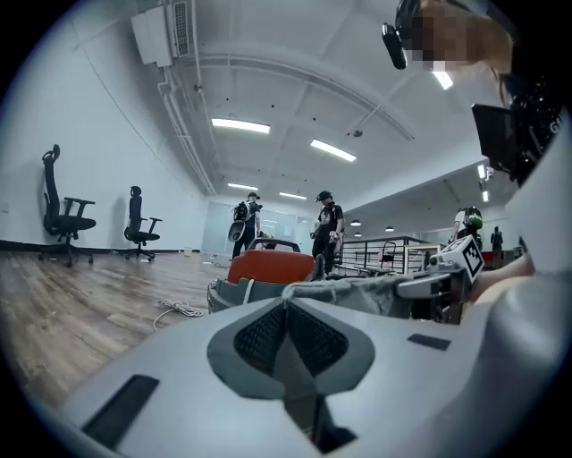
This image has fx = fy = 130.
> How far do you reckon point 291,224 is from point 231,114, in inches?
202.9 in.
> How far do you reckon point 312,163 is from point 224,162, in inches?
141.1 in.
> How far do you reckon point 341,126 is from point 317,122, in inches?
26.2 in.
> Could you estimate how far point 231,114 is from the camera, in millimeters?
2800 mm.
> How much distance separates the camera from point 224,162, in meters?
5.019 m.
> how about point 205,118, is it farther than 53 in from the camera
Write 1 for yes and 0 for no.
1
